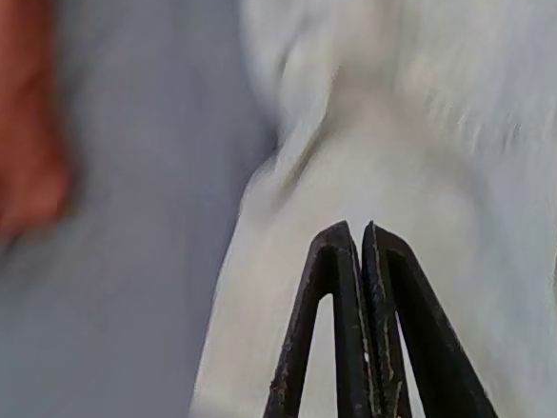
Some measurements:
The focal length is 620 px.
The photo places the jeans at (453, 101) at a depth of 34 centimetres.
The distance from the camera to point (516, 0) is 32 centimetres.
From the viewpoint of this photo, point (491, 107) is 33 centimetres away.
The distance between the camera and point (491, 88) comes out to 33 centimetres.
Point (23, 68) has a depth from the camera of 39 centimetres.
The distance from the camera to point (452, 54) is 34 centimetres.
Along the camera's viewing axis, point (127, 229) is 41 centimetres out.
In camera coordinates, point (132, 292) has a depth of 41 centimetres.
